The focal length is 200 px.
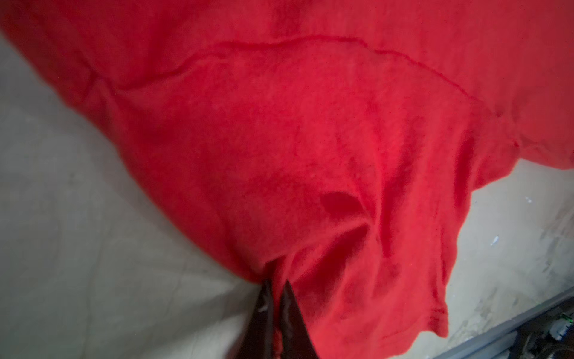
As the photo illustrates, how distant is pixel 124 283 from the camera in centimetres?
7.2

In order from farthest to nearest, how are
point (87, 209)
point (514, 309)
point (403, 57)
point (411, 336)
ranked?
1. point (514, 309)
2. point (411, 336)
3. point (403, 57)
4. point (87, 209)

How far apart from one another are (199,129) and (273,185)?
3.4cm

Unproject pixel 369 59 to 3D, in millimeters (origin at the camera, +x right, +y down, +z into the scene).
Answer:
(38, -43, 81)

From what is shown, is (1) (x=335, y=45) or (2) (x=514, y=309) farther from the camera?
(2) (x=514, y=309)

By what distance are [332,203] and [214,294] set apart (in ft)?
0.208

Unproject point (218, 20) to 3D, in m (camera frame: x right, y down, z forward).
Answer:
(-0.017, -0.043, 0.060)

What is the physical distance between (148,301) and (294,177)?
0.073m

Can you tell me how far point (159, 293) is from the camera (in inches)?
3.07

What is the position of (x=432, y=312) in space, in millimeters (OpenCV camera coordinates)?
(121, 100, 154)

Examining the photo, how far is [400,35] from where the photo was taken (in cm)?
8.6

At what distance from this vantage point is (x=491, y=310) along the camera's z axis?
210 millimetres

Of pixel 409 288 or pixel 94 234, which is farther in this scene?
pixel 409 288

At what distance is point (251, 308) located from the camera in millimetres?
96

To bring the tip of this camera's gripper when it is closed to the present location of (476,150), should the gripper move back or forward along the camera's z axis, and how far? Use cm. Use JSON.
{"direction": "forward", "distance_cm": 2.8}

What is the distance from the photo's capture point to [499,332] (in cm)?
23.3

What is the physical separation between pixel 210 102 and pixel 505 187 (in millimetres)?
228

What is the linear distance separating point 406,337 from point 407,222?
97 mm

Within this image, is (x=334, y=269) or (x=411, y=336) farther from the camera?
(x=411, y=336)

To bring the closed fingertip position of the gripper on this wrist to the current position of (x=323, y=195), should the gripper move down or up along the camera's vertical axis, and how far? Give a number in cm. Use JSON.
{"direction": "up", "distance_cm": 4.2}

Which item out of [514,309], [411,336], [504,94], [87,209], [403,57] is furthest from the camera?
[514,309]

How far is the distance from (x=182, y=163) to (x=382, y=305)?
0.133 metres

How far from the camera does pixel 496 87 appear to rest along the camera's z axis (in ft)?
0.391

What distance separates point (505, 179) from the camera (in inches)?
6.16

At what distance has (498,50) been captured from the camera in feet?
0.368

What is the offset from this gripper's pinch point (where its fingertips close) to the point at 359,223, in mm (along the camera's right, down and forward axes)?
(41, -29, 1)

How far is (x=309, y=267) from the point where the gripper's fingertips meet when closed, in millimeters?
19
